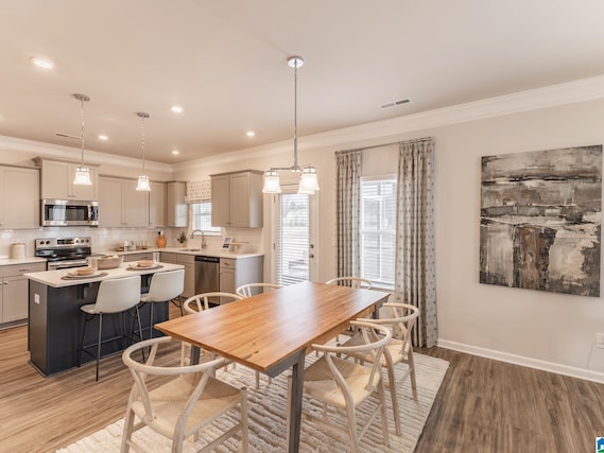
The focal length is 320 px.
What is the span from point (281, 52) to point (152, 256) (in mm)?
4851

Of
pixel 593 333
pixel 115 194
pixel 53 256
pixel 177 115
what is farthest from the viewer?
pixel 115 194

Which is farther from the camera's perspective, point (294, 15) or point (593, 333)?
point (593, 333)

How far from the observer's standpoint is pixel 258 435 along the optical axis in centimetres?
218

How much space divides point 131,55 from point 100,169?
4155 mm

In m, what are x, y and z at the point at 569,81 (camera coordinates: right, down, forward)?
(2.46, -1.34, 2.95)

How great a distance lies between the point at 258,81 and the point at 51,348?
3.21 meters

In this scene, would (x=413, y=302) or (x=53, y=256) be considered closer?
(x=413, y=302)

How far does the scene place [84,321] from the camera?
3191 mm

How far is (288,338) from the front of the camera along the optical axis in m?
1.86

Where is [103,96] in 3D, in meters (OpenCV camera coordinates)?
(-2.00, -1.31, 3.15)

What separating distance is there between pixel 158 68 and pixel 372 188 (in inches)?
110

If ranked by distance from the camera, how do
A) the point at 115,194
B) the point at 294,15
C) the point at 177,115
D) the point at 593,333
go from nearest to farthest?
the point at 294,15
the point at 593,333
the point at 177,115
the point at 115,194

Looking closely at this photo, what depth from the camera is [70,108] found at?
11.4ft

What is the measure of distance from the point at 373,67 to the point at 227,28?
1222mm

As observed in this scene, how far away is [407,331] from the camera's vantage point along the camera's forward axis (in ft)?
7.80

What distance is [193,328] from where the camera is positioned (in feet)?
6.66

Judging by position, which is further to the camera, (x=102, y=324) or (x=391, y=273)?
(x=391, y=273)

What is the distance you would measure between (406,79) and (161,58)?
209cm

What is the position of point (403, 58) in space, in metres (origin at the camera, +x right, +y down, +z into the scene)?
(0.81, -1.33, 2.52)

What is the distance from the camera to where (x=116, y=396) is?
105 inches

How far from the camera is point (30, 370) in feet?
10.1

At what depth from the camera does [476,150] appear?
3.49 metres
